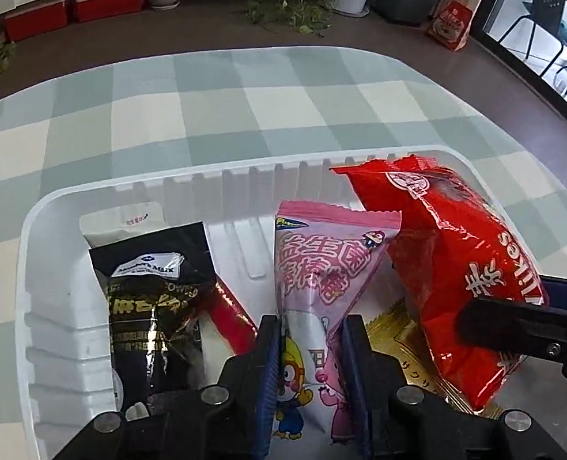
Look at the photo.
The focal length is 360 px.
So how far away from us is pixel [178, 88] in this picture?
=> About 28.1 cm.
Between pixel [96, 387] and pixel [106, 173], what's closest to the camera?
=> Pretty sure it's pixel [96, 387].
Estimate the camera's range to pixel [32, 52].
=> Depth: 123.8 cm.
Tell me the distance from the viewpoint to pixel [188, 400].
=> Maybe 7.3 cm.
depth from camera for pixel [324, 74]
=> About 32.6 cm.
